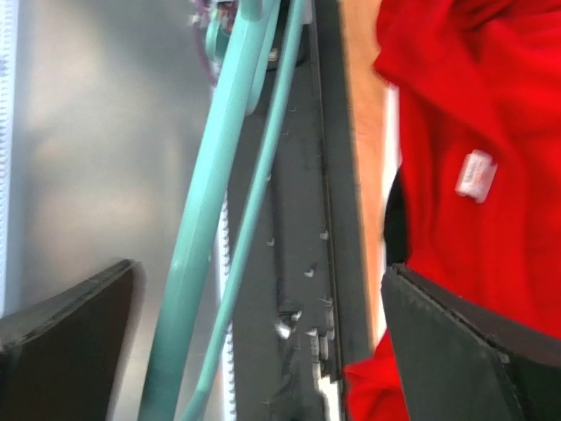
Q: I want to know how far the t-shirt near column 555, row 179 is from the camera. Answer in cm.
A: About 27.3 centimeters.
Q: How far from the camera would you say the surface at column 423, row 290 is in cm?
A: About 11.4 centimeters.
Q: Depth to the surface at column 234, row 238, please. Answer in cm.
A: About 53.0 centimeters.
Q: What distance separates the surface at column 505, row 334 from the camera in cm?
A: About 8.5 centimeters.
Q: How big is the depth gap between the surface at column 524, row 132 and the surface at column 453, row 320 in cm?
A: About 18.8 centimeters.
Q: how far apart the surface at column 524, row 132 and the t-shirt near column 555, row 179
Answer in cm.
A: About 3.4 centimeters.
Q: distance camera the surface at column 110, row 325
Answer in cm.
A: About 12.3 centimeters.
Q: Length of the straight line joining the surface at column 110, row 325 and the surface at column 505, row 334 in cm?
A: About 9.7 centimeters.
